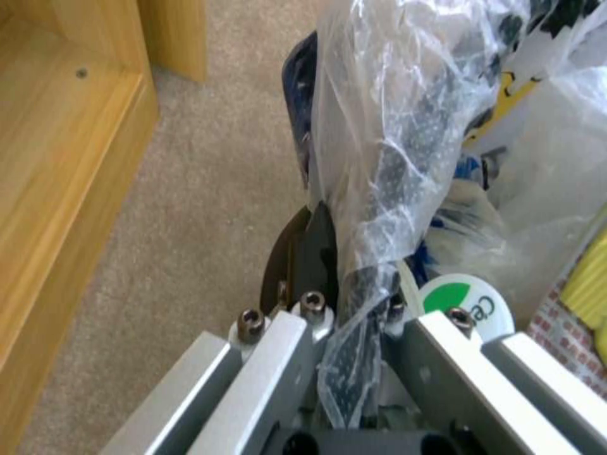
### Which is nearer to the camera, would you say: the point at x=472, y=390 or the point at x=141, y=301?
the point at x=472, y=390

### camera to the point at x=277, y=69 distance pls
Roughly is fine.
61 cm

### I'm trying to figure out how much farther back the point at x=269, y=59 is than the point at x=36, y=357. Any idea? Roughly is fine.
28 cm

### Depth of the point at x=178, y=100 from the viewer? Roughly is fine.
53 cm

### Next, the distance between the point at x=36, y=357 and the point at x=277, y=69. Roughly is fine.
51 cm

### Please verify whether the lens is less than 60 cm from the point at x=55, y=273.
yes

